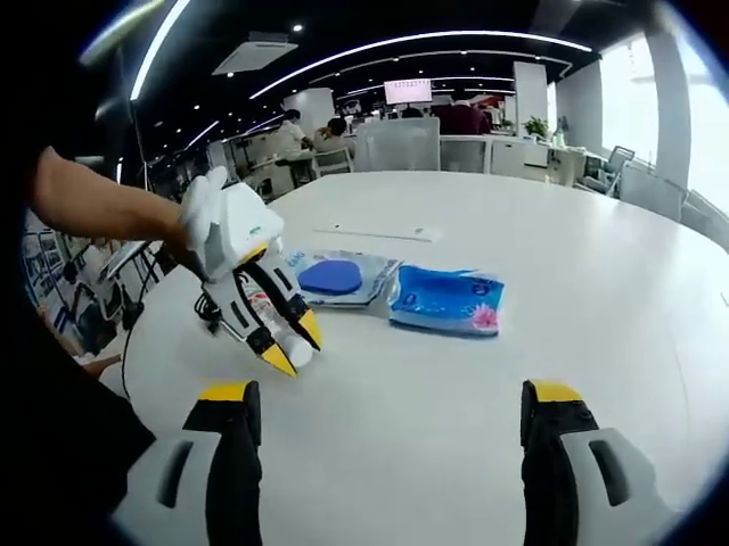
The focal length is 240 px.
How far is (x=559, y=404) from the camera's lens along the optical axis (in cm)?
7.7

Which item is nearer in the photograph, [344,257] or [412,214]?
[344,257]

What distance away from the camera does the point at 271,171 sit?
404.1 cm

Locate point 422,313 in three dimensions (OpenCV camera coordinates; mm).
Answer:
(45, 43, 288)

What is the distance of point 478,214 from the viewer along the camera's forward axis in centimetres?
56.1

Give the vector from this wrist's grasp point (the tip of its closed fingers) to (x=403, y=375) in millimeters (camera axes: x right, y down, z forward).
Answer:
(10, 52, 124)

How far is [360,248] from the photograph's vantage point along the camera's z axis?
18.87 inches

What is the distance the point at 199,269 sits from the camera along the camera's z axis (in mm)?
154

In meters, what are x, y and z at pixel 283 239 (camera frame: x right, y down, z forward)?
(-0.261, -0.100, 0.580)

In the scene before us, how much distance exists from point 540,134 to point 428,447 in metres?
3.669

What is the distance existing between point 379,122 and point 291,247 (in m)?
0.940

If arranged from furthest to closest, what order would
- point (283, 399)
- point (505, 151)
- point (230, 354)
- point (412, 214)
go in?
point (505, 151) > point (412, 214) > point (230, 354) > point (283, 399)

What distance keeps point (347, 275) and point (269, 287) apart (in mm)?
169

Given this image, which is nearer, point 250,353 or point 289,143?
point 250,353

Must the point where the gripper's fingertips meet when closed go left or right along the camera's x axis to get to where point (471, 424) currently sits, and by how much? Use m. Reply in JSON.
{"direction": "right", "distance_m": 0.073}

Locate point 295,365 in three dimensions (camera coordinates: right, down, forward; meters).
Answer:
(-0.097, 0.096, 0.240)

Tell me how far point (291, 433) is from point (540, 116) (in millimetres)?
5506

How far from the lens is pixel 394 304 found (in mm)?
302

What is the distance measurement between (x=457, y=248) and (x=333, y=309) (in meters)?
0.252

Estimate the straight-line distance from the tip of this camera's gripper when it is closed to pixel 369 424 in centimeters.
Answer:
12.4

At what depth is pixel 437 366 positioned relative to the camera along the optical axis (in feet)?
0.835

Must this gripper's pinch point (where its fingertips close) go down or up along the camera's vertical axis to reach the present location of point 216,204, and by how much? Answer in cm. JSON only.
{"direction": "up", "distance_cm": 10.6}

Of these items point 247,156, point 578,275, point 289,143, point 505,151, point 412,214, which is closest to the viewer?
point 578,275

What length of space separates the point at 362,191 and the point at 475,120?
1950 mm

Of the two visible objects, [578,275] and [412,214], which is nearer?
[578,275]

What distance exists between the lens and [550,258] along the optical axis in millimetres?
383

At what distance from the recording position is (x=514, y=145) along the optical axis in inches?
86.21
